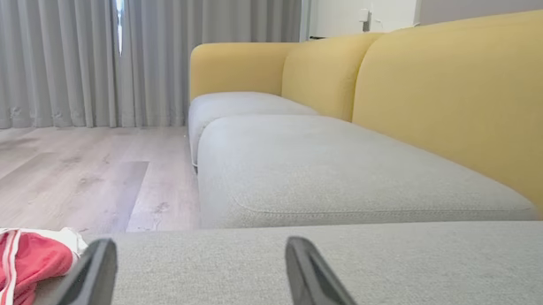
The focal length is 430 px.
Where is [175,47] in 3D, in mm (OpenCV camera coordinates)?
(-811, -881, 3708)

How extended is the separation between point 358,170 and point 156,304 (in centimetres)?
60.7

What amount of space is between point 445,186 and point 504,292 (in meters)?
0.47

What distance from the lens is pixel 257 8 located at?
379.6cm

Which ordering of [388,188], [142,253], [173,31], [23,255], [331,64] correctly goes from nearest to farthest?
[23,255] < [142,253] < [388,188] < [331,64] < [173,31]

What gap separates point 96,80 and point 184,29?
850mm

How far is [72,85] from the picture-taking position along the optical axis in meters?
3.58

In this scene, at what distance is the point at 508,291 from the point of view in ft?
1.24

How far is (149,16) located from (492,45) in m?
3.08

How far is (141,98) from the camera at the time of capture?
3717mm

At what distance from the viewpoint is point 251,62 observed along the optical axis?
2957mm

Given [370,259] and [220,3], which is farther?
[220,3]

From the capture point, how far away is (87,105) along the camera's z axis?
11.917 feet

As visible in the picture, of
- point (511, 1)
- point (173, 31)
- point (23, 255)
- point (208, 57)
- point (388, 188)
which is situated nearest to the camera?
point (23, 255)

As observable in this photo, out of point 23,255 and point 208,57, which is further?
point 208,57

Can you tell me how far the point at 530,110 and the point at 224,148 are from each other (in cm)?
65.7

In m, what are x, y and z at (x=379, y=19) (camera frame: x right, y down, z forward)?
(0.523, -0.653, 2.378)

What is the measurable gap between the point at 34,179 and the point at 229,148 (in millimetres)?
1389

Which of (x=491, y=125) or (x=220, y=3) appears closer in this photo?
(x=491, y=125)

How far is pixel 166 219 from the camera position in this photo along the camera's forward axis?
1.58m

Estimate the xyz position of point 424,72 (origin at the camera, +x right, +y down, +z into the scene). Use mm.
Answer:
(422, -218, 1349)

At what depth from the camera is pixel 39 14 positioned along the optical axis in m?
3.43

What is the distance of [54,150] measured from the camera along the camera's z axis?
2.68 metres
